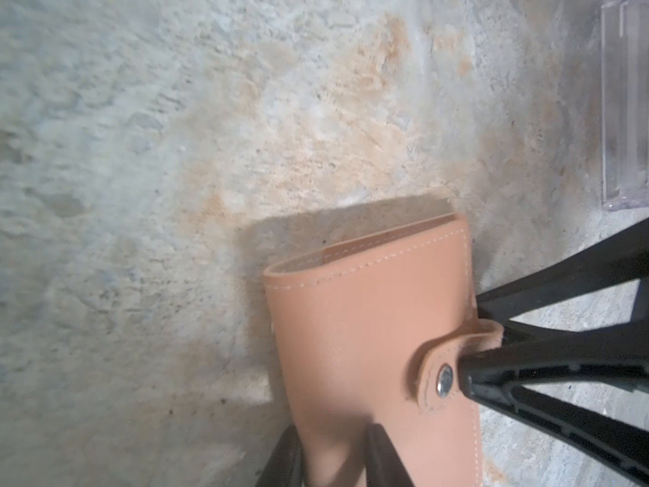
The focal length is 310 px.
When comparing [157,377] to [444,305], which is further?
[444,305]

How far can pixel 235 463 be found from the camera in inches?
3.23

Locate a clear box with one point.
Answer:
[639,111]

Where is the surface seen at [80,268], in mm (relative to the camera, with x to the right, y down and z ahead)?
(-50, 5, 65)

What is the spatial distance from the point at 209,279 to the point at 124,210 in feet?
0.074

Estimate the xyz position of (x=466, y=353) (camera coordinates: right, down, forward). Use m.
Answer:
(0.049, 0.036, 0.104)

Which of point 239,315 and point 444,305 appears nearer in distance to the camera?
point 239,315

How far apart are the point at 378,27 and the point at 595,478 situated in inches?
11.82

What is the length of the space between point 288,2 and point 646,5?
0.198 meters

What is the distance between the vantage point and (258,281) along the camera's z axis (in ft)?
0.270

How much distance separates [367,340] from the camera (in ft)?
0.277

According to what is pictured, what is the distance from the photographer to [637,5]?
16.0 centimetres

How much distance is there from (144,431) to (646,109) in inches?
10.42

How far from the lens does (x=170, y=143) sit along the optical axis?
0.071 metres

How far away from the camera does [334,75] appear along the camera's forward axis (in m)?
0.089

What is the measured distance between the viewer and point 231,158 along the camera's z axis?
3.05 inches

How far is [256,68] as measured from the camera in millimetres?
79

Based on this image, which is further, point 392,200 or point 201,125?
point 392,200
